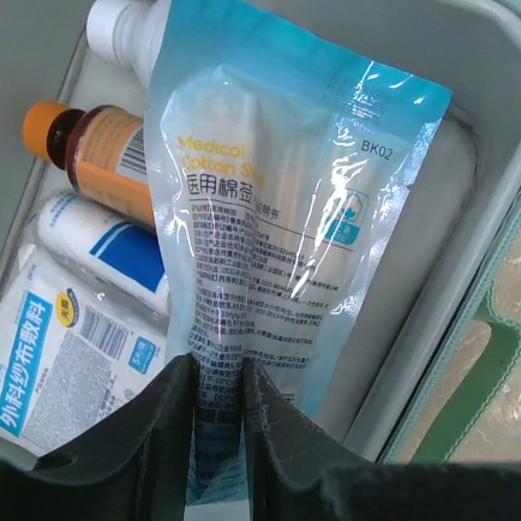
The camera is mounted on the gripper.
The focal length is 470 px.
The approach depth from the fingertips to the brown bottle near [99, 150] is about 9.5 cm.
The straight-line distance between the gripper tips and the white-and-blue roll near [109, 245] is 9.4 cm.
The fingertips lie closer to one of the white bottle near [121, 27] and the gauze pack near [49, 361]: the gauze pack.
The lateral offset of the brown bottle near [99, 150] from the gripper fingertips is 5.2 cm left.
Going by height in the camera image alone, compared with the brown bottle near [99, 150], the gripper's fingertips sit lower.
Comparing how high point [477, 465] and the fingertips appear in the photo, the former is lower.
